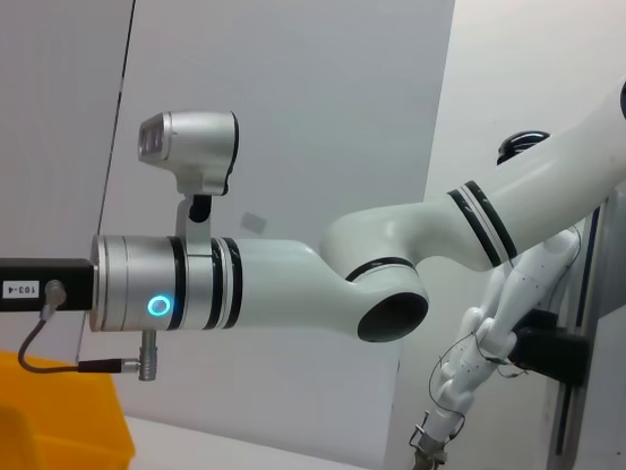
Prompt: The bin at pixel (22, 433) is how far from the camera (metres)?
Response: approx. 0.43 m

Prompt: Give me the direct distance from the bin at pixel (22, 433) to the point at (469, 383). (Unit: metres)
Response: approx. 1.66 m

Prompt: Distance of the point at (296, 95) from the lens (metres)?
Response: approx. 0.85 m

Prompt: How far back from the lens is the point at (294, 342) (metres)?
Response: approx. 0.84 m

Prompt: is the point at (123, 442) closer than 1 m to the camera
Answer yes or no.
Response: yes

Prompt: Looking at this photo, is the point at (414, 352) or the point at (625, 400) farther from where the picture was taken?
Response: the point at (414, 352)

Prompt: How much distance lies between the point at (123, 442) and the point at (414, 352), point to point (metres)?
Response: approx. 2.03 m

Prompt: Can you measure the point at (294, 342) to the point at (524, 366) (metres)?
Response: approx. 1.31 m

